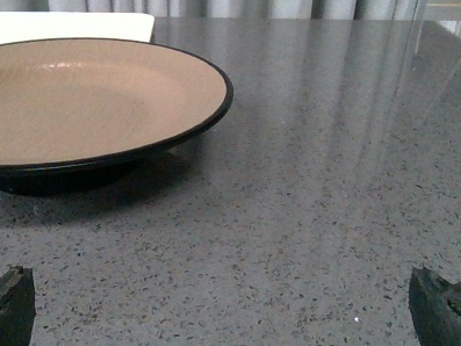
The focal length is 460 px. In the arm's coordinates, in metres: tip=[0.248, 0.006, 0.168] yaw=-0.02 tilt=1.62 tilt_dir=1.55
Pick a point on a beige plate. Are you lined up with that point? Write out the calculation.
Beige plate: at (44, 101)
Where the gripper would land, going straight down: below the image
Gap right in the image ~ -0.104 m
Gap up in the image ~ 0.249 m
Image right, in the arm's axes = (cos(yaw), sin(yaw)) = (cos(-0.02), sin(-0.02)) = (1.000, -0.020)
Image up, in the arm's axes = (-sin(yaw), cos(yaw)) = (0.020, 1.000)
Move = gap right * image right + gap up * image up = -0.104 * (1.000, -0.020) + 0.249 * (0.020, 1.000) = (-0.099, 0.251) m
New position = tip + move = (0.248, 0.006) + (-0.099, 0.251) = (0.149, 0.257) m
Length of the move = sqrt((-0.099)**2 + 0.251**2) = 0.270 m
Lined up (within 0.02 m)? 0.270 >= 0.02, so no
